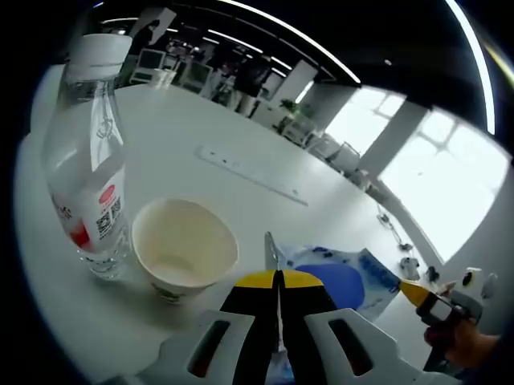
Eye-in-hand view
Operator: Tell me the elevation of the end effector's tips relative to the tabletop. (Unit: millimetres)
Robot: around 78 mm
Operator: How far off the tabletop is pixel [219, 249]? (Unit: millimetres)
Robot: around 68 mm
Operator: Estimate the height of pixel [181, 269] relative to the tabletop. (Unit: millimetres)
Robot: around 0 mm
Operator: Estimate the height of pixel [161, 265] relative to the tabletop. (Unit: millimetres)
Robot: around 0 mm
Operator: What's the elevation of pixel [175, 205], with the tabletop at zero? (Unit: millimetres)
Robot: around 77 mm
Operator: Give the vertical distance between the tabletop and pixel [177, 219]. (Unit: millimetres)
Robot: around 67 mm
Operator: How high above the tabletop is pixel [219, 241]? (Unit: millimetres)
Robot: around 72 mm
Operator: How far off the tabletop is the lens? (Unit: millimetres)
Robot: around 174 mm
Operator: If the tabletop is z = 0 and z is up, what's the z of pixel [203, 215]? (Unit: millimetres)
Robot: around 79 mm
